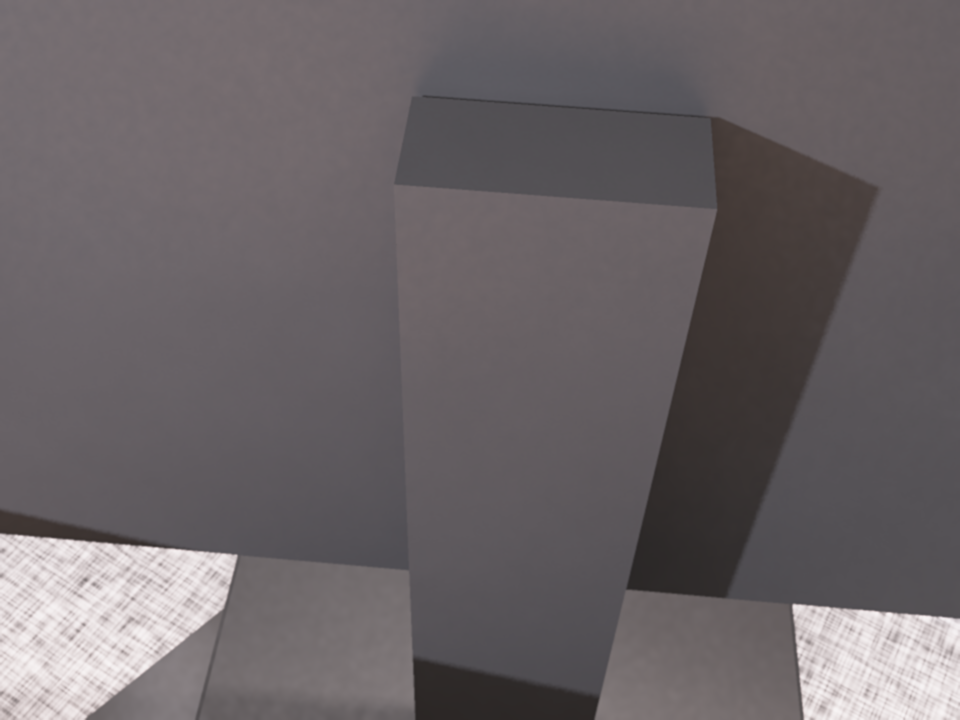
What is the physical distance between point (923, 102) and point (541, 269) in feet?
0.244

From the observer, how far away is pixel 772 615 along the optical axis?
17.64 inches

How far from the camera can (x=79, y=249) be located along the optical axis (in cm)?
25.4

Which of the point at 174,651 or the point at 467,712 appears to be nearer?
the point at 467,712

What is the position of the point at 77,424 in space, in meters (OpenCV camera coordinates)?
(-0.106, 0.017, 0.304)

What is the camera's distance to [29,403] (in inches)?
11.77

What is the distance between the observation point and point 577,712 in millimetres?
348

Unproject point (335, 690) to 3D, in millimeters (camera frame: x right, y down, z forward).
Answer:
(-53, 121, 423)

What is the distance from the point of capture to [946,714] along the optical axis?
0.435 m

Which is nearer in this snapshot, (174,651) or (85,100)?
(85,100)

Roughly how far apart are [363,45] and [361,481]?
0.138 meters

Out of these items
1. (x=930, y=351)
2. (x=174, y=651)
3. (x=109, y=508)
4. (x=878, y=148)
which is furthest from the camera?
(x=174, y=651)

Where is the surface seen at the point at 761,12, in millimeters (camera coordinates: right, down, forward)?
(48, -59, 197)

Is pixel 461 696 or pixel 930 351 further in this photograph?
pixel 461 696

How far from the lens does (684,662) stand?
17.09 inches

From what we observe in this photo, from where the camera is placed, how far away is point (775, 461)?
0.290 meters

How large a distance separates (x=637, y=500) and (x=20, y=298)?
0.490ft

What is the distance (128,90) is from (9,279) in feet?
0.222

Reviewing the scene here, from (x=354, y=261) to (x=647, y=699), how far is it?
24.4cm

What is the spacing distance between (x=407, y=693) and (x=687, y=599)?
115mm

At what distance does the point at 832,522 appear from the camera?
0.308m

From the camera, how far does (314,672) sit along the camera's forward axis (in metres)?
0.428

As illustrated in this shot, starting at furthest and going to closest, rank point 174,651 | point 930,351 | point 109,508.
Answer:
point 174,651, point 109,508, point 930,351
